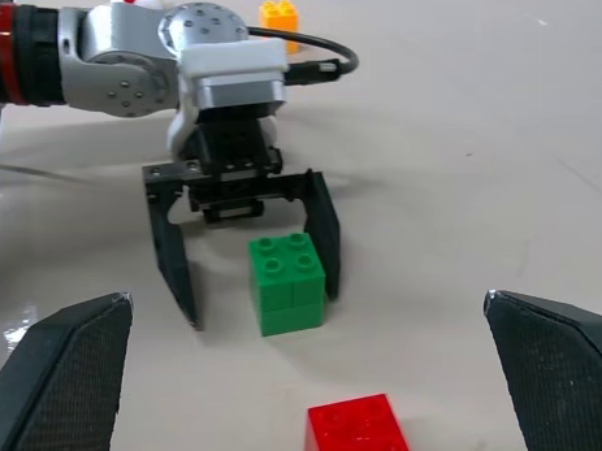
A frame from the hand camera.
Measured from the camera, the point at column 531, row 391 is 88 mm away.
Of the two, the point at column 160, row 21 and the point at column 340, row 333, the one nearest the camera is the point at column 340, row 333.
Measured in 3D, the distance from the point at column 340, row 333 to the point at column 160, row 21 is 206 mm.
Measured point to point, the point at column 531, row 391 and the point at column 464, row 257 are 211 mm apart.
